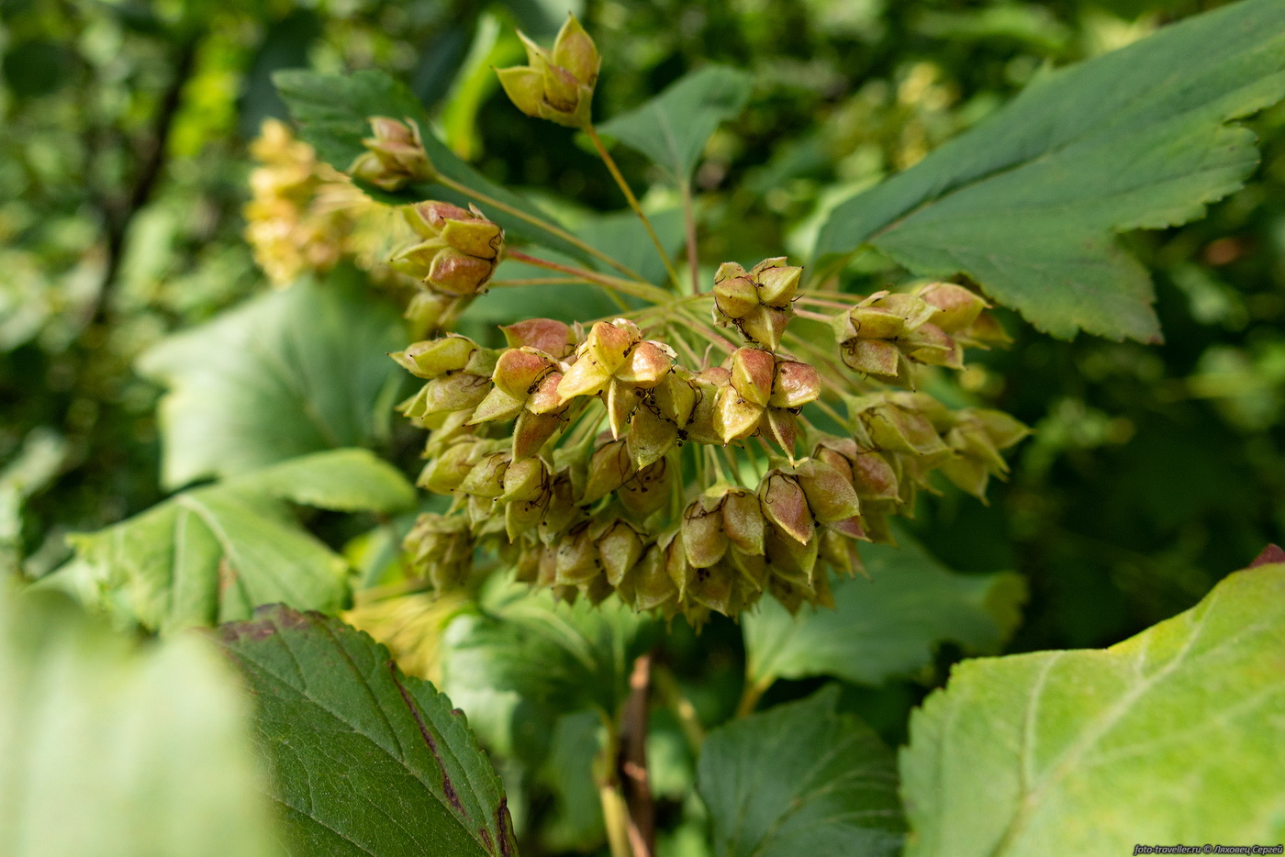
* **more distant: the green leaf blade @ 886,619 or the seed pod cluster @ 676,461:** green leaf blade
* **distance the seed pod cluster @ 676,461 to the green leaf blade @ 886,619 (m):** 0.045
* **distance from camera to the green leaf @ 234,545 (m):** 0.109
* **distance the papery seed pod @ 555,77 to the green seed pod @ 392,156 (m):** 0.017
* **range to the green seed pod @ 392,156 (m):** 0.099
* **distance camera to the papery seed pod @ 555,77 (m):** 0.100
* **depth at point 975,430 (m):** 0.093
